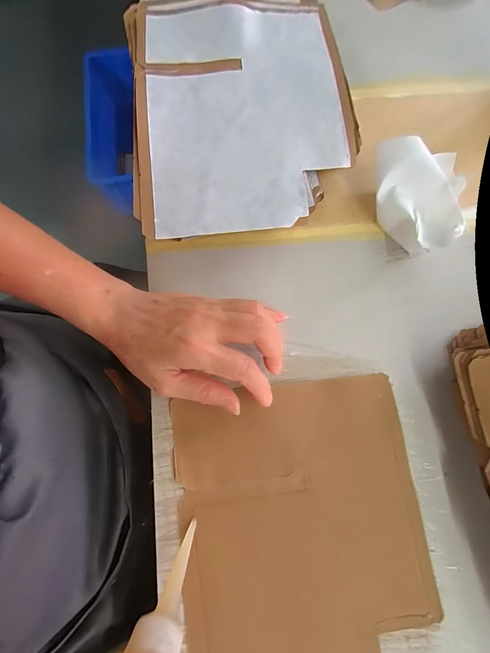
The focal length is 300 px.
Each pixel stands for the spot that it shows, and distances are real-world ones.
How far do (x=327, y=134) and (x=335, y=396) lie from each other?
0.238 metres

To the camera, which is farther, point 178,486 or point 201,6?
point 201,6

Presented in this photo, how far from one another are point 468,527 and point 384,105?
0.425 meters

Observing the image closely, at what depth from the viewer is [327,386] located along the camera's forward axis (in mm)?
259

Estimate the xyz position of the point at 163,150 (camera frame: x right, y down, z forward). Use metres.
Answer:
(-0.073, -0.160, 0.268)

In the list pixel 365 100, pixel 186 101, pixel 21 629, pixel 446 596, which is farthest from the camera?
pixel 365 100

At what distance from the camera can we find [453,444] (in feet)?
0.838

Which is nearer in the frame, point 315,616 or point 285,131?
point 315,616

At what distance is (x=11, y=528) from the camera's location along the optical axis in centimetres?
19.9

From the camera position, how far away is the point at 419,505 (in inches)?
9.64

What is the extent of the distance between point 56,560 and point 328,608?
0.687ft

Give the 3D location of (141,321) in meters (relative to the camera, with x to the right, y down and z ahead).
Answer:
(-0.078, -0.004, 0.225)

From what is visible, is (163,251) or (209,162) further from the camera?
(163,251)

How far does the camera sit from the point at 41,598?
0.713 feet

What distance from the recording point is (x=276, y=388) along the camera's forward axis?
0.258m

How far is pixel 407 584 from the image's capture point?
23.3cm

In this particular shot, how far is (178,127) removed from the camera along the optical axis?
270 millimetres

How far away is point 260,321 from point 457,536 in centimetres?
24.0

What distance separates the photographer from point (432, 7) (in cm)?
36.1

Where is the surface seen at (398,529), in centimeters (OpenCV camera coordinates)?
(12.4, 16.4, 24.0)

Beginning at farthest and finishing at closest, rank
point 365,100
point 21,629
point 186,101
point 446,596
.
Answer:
point 365,100 → point 186,101 → point 446,596 → point 21,629

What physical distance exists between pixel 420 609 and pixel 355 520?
0.078 meters
